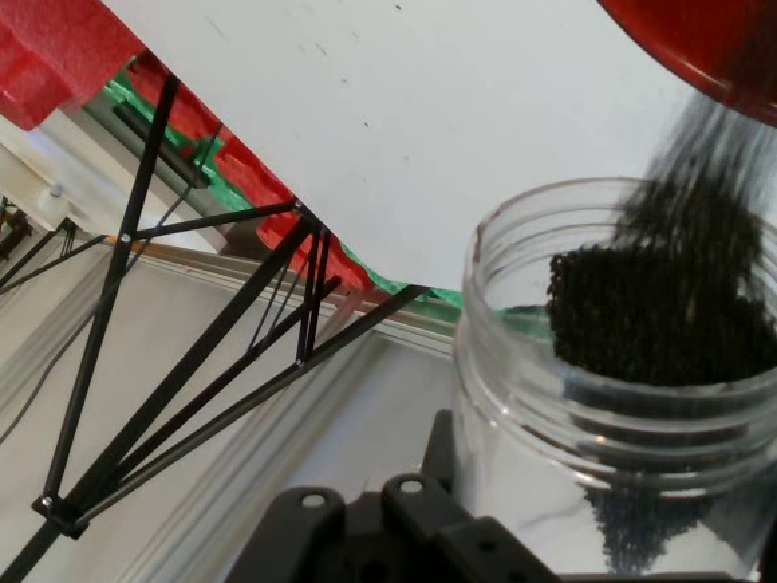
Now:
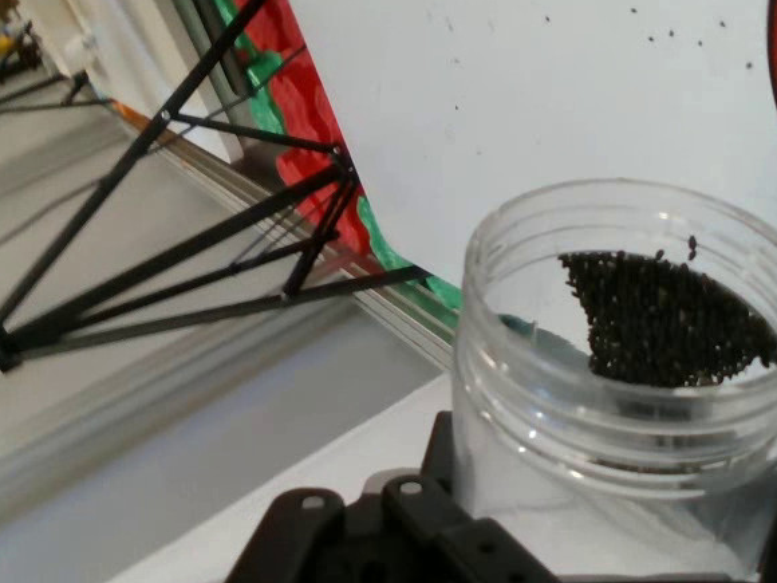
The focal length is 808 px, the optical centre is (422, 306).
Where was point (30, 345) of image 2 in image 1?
[90, 502]
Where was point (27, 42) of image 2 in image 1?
[12, 212]
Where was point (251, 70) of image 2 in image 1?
[198, 161]
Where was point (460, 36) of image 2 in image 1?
[336, 57]
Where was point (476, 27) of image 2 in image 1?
[345, 43]
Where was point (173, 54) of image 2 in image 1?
[122, 172]
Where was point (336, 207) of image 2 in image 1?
[319, 255]
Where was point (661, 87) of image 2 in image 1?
[529, 30]
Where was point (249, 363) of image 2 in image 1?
[305, 434]
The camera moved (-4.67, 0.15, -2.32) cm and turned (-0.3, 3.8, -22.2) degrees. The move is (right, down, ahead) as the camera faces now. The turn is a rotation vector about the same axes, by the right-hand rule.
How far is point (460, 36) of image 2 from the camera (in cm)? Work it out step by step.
Match in image 1: (336, 57)
Lens distortion: small
Corrected for the turn = (336, 57) rotated by (0.3, -3.8, 22.2) degrees = (385, 27)
Shift in x = 385 - 460 = -75 px
Pixels from centre = 385 - 422 = -37 px
Depth = (focal length × move right - pixels from centre × move ahead) / shift = (808 × (-4.67) - (-37) × (-2.32)) / (-75) = (-3773.36 - 85.84) / (-75) = -3859.2 / (-75) = 51.5 cm
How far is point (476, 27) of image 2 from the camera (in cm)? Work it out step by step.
Match in image 1: (345, 43)
Lens distortion: small
Corrected for the turn = (345, 43) rotated by (0.3, -3.8, 22.2) degrees = (399, 17)
Shift in x = 399 - 476 = -77 px
Pixels from centre = 399 - 422 = -23 px
Depth = (focal length × move right - pixels from centre × move ahead) / shift = (808 × (-4.67) - (-23) × (-2.32)) / (-77) = (-3773.36 - 53.36) / (-77) = -3826.72 / (-77) = 49.7 cm
